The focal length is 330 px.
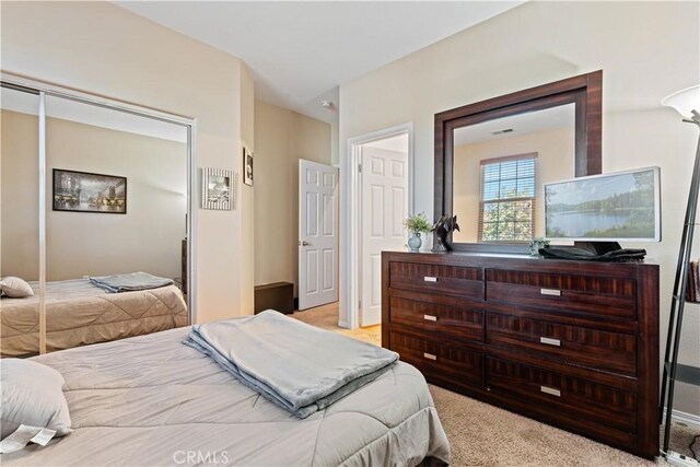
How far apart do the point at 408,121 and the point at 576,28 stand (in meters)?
1.42

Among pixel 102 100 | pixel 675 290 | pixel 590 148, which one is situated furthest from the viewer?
pixel 102 100

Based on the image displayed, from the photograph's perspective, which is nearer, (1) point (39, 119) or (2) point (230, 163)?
(1) point (39, 119)

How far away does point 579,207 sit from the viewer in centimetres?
208

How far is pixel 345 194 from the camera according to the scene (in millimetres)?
3850

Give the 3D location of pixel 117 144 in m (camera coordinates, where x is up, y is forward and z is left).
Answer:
(0.73, 2.73, 1.91)

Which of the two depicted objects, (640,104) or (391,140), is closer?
(640,104)

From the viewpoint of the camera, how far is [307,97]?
438 centimetres

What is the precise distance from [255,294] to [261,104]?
2560mm

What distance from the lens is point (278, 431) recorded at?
0.92 metres

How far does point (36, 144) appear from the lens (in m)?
2.36

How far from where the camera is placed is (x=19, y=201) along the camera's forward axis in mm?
2289

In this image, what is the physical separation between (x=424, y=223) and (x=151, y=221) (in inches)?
93.4

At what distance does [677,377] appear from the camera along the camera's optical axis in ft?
5.51

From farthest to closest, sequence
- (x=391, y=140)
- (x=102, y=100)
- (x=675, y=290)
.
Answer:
(x=391, y=140) > (x=102, y=100) > (x=675, y=290)

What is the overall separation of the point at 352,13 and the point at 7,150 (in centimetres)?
266

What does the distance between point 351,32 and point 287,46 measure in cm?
66

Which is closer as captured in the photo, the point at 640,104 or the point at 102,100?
the point at 640,104

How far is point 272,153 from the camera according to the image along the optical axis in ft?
15.4

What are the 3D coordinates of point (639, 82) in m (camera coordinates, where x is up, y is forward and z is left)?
(0.92, 2.03, -1.77)

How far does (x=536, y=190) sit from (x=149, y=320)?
3.20 m

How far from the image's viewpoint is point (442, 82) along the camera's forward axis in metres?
3.01

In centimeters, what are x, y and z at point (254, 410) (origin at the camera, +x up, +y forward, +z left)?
(-55, 103, 30)
